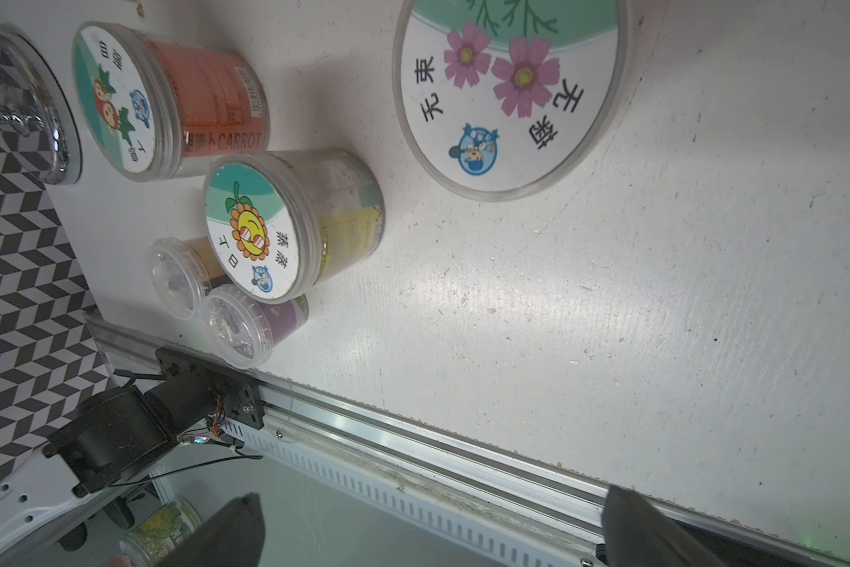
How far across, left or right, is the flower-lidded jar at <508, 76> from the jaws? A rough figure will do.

Close to 3 centimetres to the right.

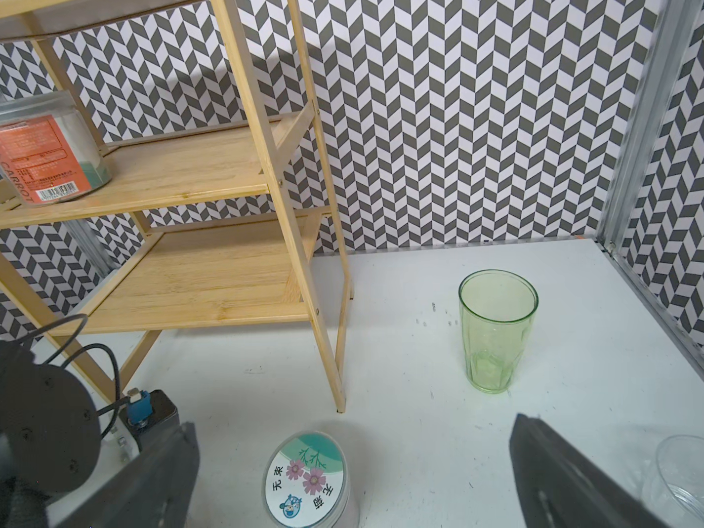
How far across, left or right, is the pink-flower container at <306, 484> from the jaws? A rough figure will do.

Close to 3 centimetres to the left.

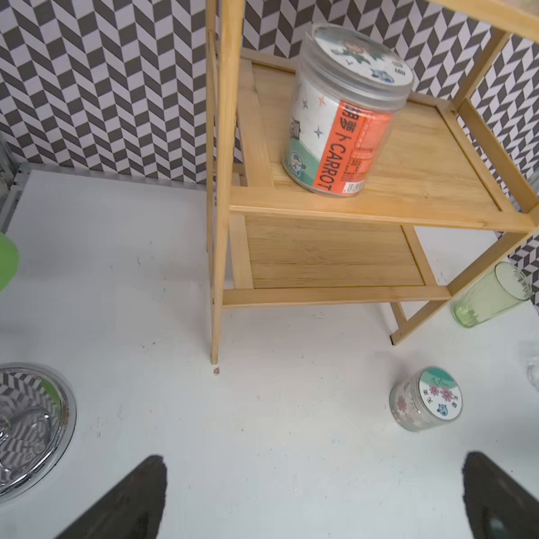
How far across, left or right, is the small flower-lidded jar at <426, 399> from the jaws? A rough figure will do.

Close to 18 centimetres to the right.

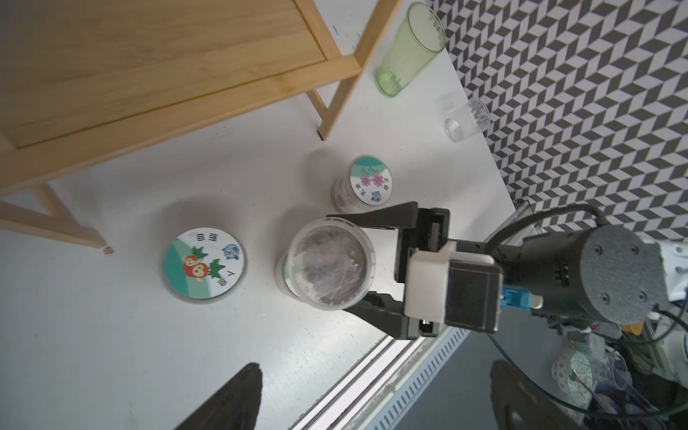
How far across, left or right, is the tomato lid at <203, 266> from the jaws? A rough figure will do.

Close to 18 centimetres to the left.

